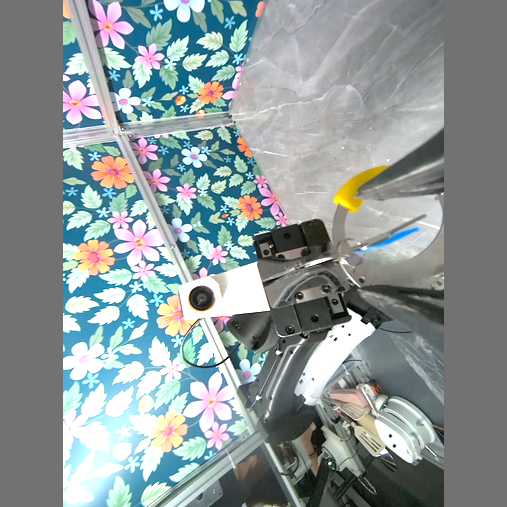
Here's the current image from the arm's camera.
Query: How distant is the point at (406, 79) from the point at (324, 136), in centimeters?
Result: 18.4 cm
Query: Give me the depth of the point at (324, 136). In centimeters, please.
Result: 51.9 cm
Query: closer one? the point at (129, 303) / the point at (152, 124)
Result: the point at (129, 303)
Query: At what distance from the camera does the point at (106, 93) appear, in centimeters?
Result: 55.5 cm
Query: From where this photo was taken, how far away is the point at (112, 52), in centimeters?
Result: 49.0 cm
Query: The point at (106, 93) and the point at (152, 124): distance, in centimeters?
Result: 18.3 cm
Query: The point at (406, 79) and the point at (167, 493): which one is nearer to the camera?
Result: the point at (406, 79)
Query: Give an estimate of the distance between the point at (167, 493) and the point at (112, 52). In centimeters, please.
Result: 109.5 cm
